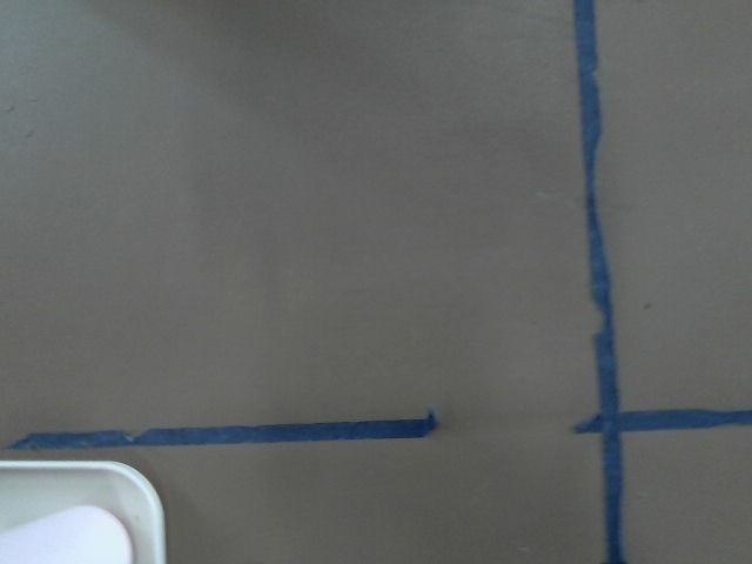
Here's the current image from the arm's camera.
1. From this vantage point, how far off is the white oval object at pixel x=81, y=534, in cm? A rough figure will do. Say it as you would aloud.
Thirty-two centimetres
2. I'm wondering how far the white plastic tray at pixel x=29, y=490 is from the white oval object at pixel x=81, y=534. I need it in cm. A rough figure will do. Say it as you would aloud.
Four centimetres
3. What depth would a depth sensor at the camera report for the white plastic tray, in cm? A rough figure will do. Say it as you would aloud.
Thirty-three centimetres
